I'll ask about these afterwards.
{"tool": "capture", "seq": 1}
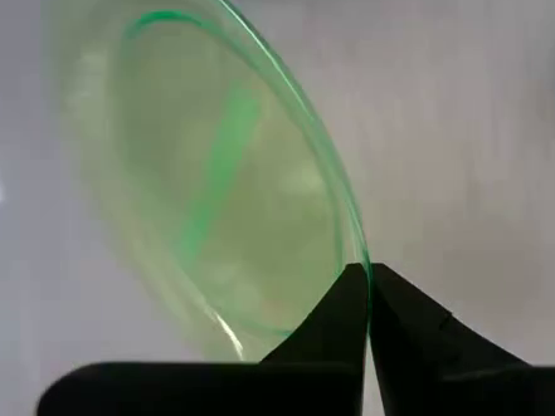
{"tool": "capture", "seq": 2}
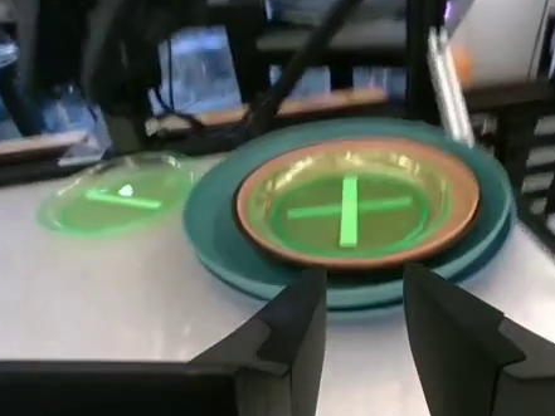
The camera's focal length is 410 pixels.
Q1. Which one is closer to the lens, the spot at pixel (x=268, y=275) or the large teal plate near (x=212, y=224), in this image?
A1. the spot at pixel (x=268, y=275)

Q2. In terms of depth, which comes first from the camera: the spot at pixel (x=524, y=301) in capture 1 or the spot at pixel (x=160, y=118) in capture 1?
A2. the spot at pixel (x=524, y=301) in capture 1

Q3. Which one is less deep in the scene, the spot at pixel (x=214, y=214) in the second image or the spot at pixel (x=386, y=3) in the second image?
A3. the spot at pixel (x=214, y=214) in the second image

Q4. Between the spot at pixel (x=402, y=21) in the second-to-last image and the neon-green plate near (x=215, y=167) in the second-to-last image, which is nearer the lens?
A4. the spot at pixel (x=402, y=21) in the second-to-last image

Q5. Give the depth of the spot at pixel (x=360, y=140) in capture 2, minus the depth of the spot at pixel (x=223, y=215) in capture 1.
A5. 12.2 centimeters

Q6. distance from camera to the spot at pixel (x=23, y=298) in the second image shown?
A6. ~34.3 centimeters

